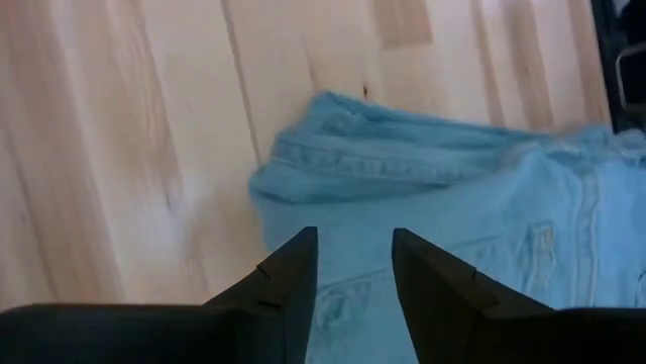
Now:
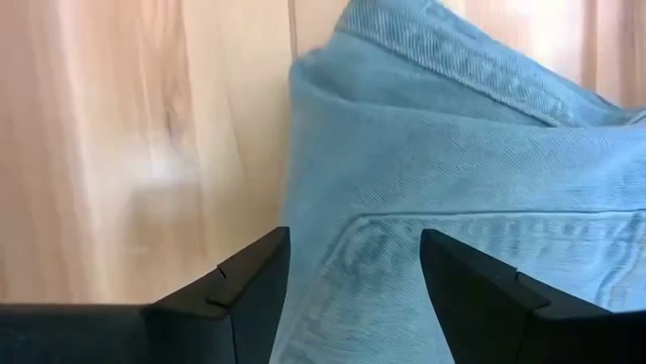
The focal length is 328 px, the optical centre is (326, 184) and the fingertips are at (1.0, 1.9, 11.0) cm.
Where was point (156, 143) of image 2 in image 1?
[162, 220]
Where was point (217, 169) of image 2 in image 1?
[210, 247]
